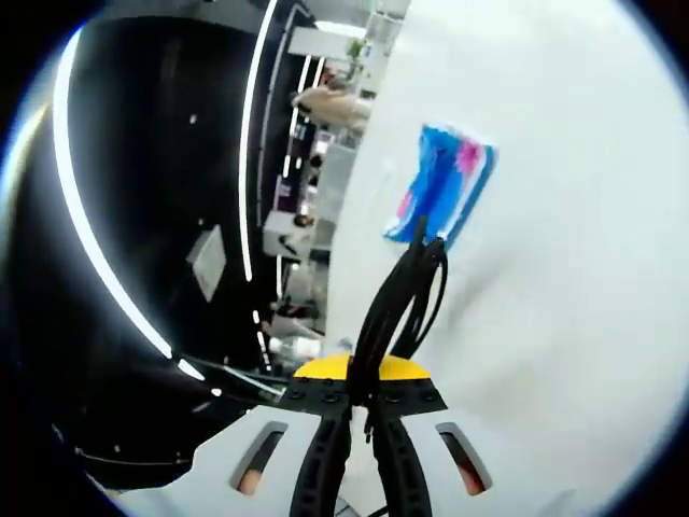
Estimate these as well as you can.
Input: Tell me if the point at [463, 211] is nearer to the camera than 0.9 ft.
Output: yes
Input: What is the direct line distance between the point at [195, 140] and the point at [338, 84] in feet?
Output: 11 ft
Input: So how far away from us is the point at [305, 215] in this picture in feet?
Output: 10 ft
